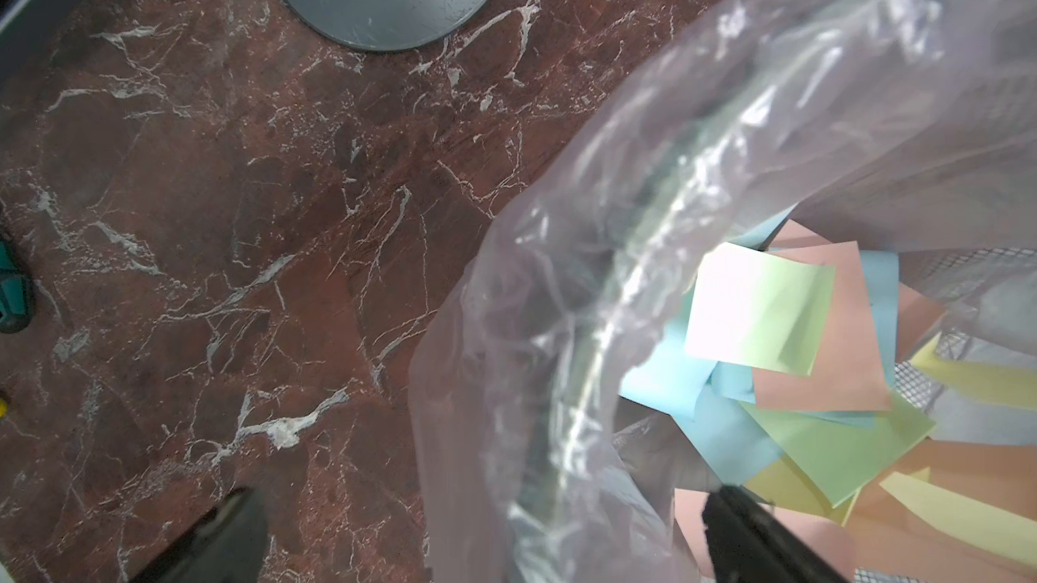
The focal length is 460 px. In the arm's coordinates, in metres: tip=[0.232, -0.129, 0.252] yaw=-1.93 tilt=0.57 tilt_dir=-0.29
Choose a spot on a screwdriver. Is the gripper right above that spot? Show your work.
Screwdriver: pixel (0, 282)
Where the gripper would land: (484, 504)
Gap right in the image ≈ -0.366 m
Gap up in the image ≈ 0.051 m
Image right, in the arm's axes = (cos(yaw), sin(yaw)) = (cos(-1.93), sin(-1.93)) = (-0.352, -0.936)
Image up, in the arm's axes = (-sin(yaw), cos(yaw)) = (0.936, -0.352)
Move = gap right * image right + gap up * image up = -0.366 * (-0.352, -0.936) + 0.051 * (0.936, -0.352) = (0.177, 0.325) m
New position = tip + move = (0.232, -0.129) + (0.177, 0.325) = (0.409, 0.196) m
Length of the move = sqrt(0.177^2 + 0.325^2) = 0.370 m
Lined up (within 0.02 m)? 0.370 >= 0.02, so no
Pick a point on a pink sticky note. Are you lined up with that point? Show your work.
Pink sticky note: pixel (823, 535)
Where the gripper would land: (484, 504)
Gap right in the image ≈ 0.144 m
Gap up in the image ≈ -0.058 m
Image right, in the arm's axes = (cos(yaw), sin(yaw)) = (cos(-1.93), sin(-1.93)) = (-0.352, -0.936)
Image up, in the arm's axes = (-sin(yaw), cos(yaw)) = (0.936, -0.352)
Move = gap right * image right + gap up * image up = 0.144 * (-0.352, -0.936) + (-0.058) * (0.936, -0.352) = (-0.105, -0.114) m
New position = tip + move = (0.232, -0.129) + (-0.105, -0.114) = (0.127, -0.243) m
Length of the move = sqrt((-0.105)^2 + (-0.114)^2) = 0.155 m
Lined up (within 0.02 m)? 0.155 >= 0.02, so no
